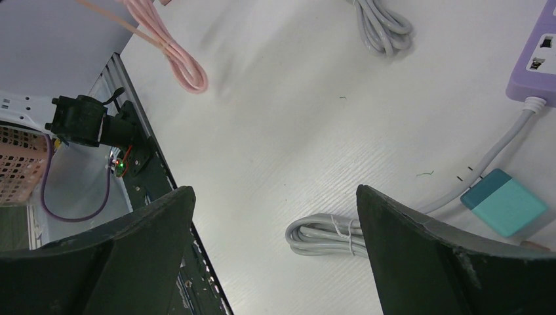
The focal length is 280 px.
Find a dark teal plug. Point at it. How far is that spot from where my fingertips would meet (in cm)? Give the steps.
Where the fingertips would meet: at (273, 190), depth ≈ 15.0 cm
Dark teal plug: at (501, 201), depth ≈ 23.3 cm
Ahead = object depth - fingertip depth = 23.3 - 15.0 = 8.3 cm
Right of the fingertips ≈ 18.8 cm
Down from the fingertips ≈ 1.9 cm
Straight-line distance = √(ahead² + right² + down²) = √(8.3² + 18.8² + 1.9²) = 20.6 cm
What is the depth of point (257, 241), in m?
0.39
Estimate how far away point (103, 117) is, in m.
0.55
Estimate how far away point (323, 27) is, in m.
0.40
